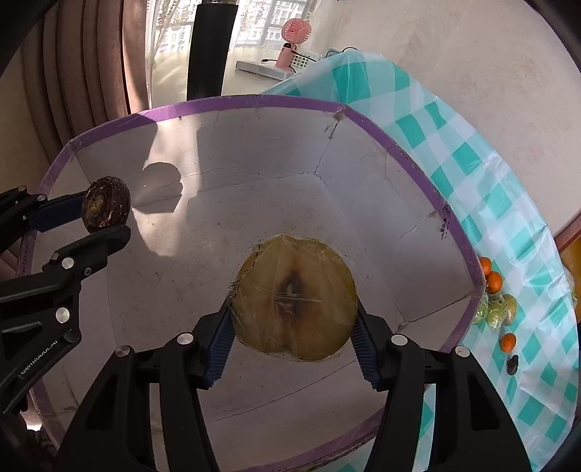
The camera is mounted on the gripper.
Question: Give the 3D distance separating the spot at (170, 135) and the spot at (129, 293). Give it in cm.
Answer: 16 cm

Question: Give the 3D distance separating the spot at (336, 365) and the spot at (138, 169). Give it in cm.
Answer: 28 cm

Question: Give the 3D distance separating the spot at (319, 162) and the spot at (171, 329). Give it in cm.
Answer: 27 cm

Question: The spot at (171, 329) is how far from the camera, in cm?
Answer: 17 cm

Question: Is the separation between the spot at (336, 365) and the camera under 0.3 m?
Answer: yep

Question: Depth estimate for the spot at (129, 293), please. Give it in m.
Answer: 0.17 m

